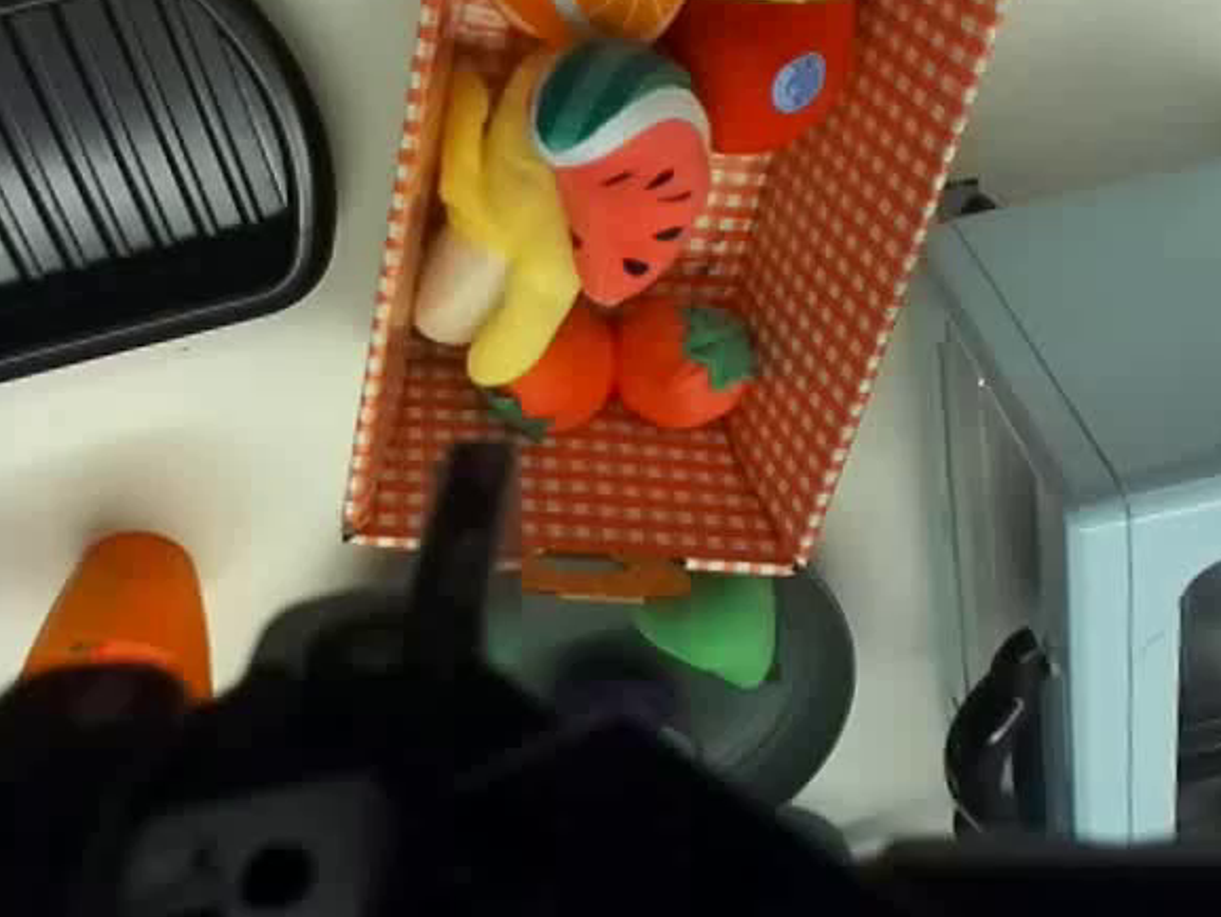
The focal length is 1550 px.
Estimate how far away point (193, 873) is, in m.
0.111
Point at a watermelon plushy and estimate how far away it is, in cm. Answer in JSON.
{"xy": [617, 119], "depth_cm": 43.9}
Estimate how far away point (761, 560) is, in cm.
60.3
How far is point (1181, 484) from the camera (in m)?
0.468
